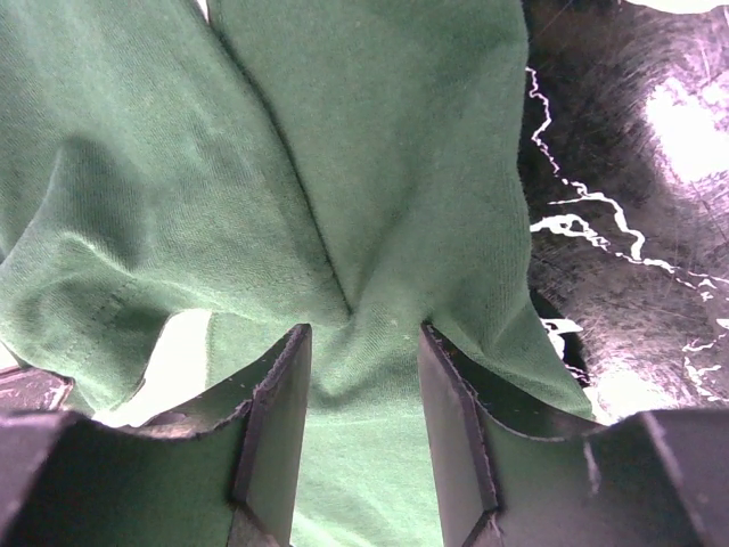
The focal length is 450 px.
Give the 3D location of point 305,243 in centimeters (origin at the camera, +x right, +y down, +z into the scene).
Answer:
(-2.0, -1.1, 13.8)

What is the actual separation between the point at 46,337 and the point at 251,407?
11.6cm

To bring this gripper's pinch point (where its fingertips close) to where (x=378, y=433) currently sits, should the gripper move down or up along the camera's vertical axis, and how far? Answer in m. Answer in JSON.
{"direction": "down", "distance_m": 0.048}

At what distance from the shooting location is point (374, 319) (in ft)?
0.493

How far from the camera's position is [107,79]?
0.418 ft

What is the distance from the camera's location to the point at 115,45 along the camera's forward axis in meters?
0.120

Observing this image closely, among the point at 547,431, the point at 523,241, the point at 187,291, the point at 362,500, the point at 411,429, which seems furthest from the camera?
the point at 362,500

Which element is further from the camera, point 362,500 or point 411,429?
point 362,500

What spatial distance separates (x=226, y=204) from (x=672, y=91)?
4.46 inches

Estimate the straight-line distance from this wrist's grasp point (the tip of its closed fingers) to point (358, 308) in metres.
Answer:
0.010

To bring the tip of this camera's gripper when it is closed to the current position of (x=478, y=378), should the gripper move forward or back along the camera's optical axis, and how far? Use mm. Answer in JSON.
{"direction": "back", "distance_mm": 52}

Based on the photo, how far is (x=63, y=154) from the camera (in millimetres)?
144

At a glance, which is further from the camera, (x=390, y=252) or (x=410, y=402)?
(x=410, y=402)

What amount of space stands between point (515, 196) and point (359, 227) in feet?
0.154

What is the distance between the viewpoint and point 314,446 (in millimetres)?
217

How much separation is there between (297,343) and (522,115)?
0.082 metres

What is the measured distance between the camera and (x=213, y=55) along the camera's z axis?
11.4 cm

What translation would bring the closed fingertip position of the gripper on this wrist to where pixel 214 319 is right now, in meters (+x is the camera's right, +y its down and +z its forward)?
(-0.063, -0.002, 0.038)

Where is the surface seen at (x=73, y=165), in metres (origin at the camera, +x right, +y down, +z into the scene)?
(-0.095, -0.036, 0.141)

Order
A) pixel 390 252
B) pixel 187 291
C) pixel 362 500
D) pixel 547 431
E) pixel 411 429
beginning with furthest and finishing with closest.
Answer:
1. pixel 362 500
2. pixel 411 429
3. pixel 187 291
4. pixel 390 252
5. pixel 547 431

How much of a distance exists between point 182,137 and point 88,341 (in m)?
0.084

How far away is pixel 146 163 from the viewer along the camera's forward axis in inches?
5.35

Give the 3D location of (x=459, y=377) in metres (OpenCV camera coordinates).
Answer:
(0.020, 0.022, 0.098)

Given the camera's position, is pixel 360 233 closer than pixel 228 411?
No

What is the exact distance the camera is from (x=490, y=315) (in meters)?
0.128

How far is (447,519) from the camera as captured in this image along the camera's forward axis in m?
0.103

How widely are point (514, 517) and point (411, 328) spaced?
0.087m
